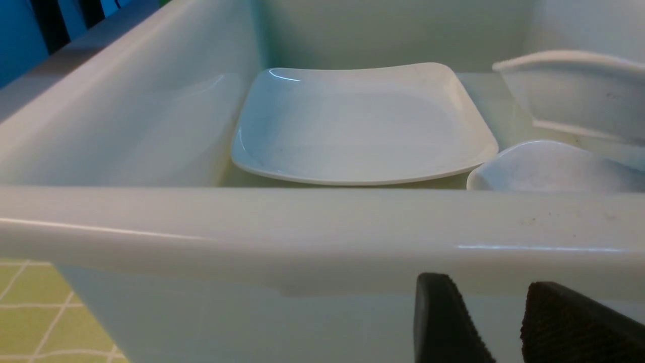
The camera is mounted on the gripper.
Q1. Which is the more distant of point (428, 83) and point (339, 186)? Tell me briefly.
A1. Of point (428, 83) and point (339, 186), the one with the larger depth is point (428, 83).

Q2. What's the extra depth of point (617, 18) beyond point (74, 207)? Tell me briefly.
A2. Depth-wise, point (617, 18) exceeds point (74, 207) by 23.9 cm.

Q3. Please report the distance between the lens and point (171, 39). Tell me briefly.
A3. The estimated depth of point (171, 39) from the camera is 31.6 cm.

Q4. Now find how far point (617, 18) is from point (152, 119). Tell me briefly.
A4. The distance from point (152, 119) to point (617, 18) is 37.5 cm.

